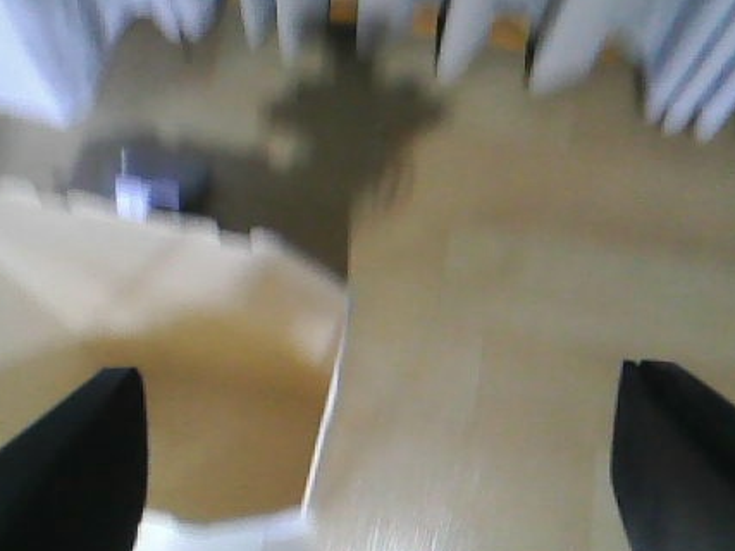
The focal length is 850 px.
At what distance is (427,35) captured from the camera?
1.205m

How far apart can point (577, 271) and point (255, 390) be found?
0.439 metres

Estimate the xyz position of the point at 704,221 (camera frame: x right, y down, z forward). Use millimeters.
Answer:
(451, -73, 1133)

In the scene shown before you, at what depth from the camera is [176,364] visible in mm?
912

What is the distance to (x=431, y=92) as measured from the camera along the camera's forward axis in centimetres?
118.2

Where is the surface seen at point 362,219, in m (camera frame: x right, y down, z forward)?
(-0.007, -0.074, 1.122)

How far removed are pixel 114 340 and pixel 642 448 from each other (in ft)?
2.456

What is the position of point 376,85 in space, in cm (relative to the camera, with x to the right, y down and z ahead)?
(1.2, -26.8, 118.5)

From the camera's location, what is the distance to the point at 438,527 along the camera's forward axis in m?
1.007

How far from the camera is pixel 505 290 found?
109.8 centimetres

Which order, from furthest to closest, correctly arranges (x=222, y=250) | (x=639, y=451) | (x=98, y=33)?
(x=98, y=33) → (x=222, y=250) → (x=639, y=451)

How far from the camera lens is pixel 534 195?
113.8 centimetres

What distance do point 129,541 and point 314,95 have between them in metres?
1.101

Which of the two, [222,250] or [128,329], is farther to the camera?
[128,329]

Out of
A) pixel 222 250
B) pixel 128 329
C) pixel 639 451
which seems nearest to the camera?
pixel 639 451

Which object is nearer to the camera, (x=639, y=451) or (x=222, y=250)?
(x=639, y=451)

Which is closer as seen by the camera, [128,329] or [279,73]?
[128,329]

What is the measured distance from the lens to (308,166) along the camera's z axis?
1144mm

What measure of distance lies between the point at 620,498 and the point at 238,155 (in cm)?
106.3

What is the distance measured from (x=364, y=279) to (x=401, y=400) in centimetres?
16.0

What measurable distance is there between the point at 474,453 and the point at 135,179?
55.1cm

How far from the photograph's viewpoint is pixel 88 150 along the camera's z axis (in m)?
1.141

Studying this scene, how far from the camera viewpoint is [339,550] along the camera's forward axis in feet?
3.272
